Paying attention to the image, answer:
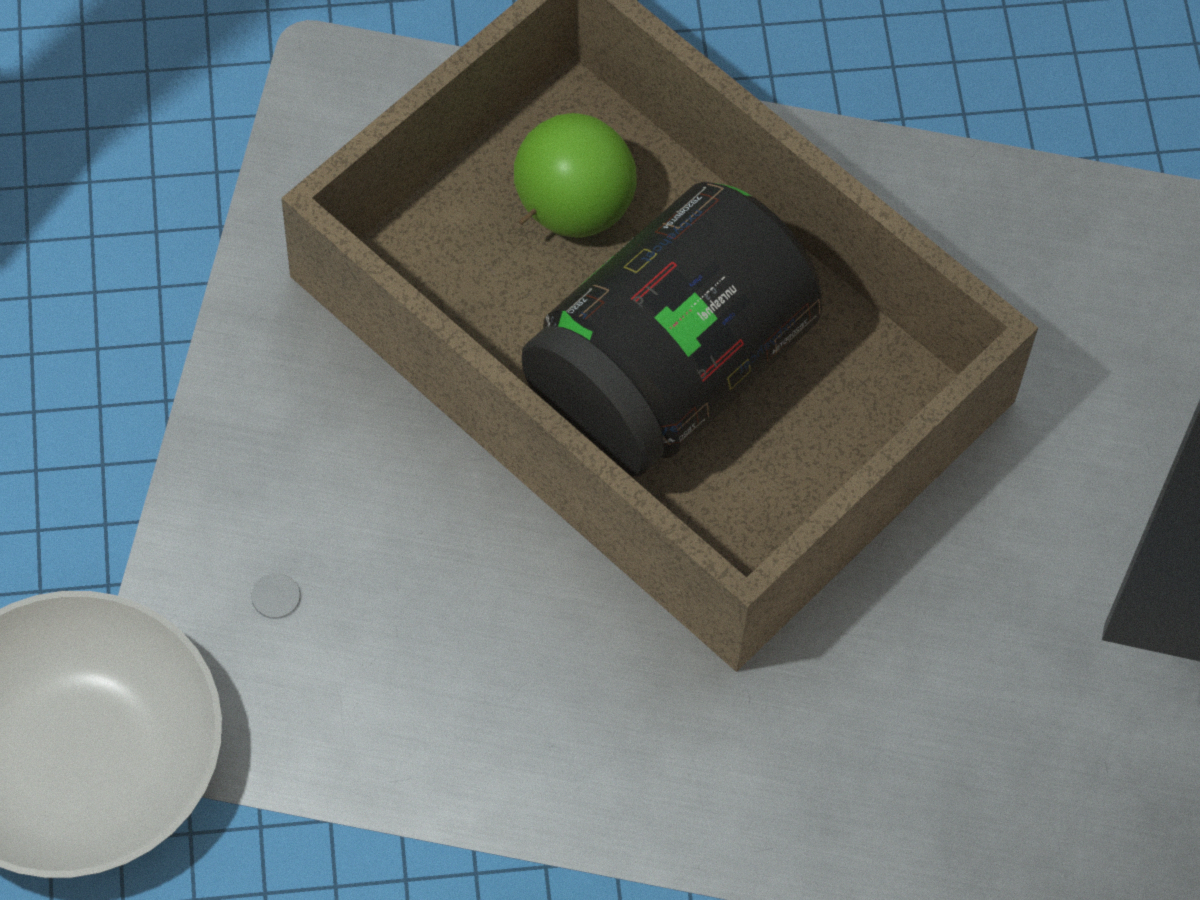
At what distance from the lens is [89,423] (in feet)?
5.089

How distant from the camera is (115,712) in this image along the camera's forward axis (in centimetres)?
148.0

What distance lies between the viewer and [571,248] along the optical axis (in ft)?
5.244

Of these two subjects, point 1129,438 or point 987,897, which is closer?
point 987,897

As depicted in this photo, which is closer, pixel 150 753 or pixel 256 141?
pixel 150 753

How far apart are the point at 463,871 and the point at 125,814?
0.508 feet

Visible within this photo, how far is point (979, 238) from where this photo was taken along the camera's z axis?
1.612 metres

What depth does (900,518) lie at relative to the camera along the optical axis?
5.054 feet

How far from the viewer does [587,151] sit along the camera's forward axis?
1.554m

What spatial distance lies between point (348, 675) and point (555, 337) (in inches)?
7.23

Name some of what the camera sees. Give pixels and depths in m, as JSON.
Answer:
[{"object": "coin", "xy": [275, 596], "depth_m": 1.510}, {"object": "bowl", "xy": [98, 732], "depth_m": 1.475}]

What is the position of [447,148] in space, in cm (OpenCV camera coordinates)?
(-7.6, -15.0, 160.5)

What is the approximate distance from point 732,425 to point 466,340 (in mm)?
147

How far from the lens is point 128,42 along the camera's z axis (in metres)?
1.649

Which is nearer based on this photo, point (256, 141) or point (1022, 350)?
point (1022, 350)

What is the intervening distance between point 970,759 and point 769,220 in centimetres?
26.7

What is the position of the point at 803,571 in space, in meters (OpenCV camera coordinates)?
(0.093, 0.055, 1.471)

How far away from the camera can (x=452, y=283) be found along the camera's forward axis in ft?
5.208
